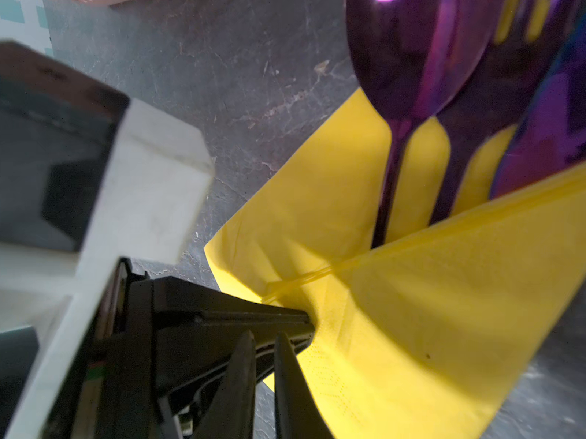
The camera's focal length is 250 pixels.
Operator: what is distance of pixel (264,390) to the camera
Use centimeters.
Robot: 19 centimeters
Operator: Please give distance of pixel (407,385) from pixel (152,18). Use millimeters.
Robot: 251 millimeters
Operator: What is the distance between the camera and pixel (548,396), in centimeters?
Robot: 9 centimeters
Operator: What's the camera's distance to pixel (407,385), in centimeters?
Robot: 10 centimeters
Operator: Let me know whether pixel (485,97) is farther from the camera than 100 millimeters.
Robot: no
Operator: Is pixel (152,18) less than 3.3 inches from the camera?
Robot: no
